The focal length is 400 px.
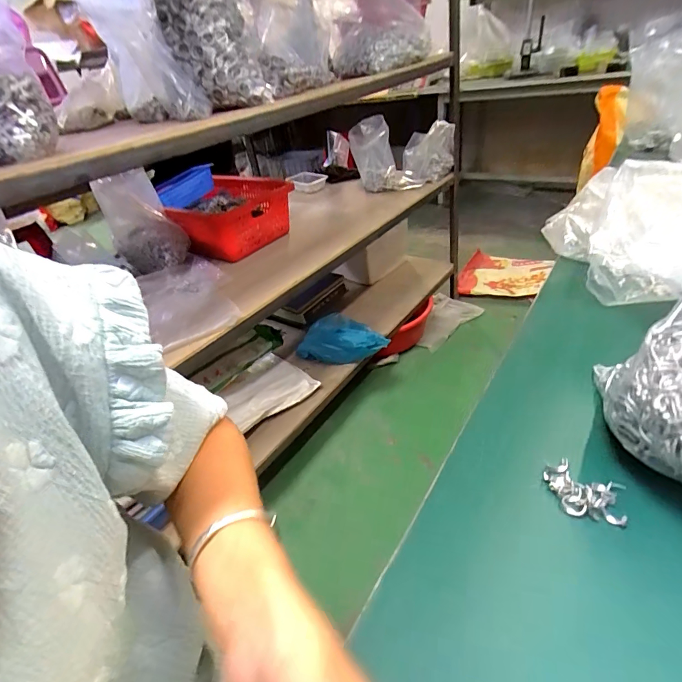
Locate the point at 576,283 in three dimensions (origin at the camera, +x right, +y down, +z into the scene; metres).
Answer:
(0.315, -0.077, 0.536)

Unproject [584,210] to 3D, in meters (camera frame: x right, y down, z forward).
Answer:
(0.363, -0.195, 0.597)

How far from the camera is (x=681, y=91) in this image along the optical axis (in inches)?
34.65

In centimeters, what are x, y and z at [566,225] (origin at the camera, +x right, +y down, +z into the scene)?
(32.5, -16.7, 57.5)

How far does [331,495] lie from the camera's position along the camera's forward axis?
1.175 meters

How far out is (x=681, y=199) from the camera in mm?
508

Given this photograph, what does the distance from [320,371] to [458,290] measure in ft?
2.767

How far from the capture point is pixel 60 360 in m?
0.189

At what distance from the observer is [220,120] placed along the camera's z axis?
766 millimetres

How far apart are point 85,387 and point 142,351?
31mm

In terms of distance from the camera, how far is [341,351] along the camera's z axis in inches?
49.37

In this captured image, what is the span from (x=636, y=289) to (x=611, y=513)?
0.325 m

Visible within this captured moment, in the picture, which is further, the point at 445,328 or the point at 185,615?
the point at 445,328

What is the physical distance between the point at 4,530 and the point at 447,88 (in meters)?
2.342

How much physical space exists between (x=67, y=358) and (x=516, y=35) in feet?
6.329

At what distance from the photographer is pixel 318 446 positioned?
127.0cm

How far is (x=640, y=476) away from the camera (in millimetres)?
313

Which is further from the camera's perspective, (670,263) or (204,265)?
(204,265)

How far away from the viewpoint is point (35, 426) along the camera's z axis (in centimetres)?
17.8

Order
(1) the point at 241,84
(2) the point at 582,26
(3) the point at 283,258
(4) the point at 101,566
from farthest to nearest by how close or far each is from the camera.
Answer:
(2) the point at 582,26 > (3) the point at 283,258 > (1) the point at 241,84 > (4) the point at 101,566

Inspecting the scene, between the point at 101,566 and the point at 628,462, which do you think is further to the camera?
the point at 628,462

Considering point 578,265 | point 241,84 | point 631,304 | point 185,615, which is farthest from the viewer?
point 241,84

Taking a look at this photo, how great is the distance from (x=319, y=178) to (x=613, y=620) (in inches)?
61.59
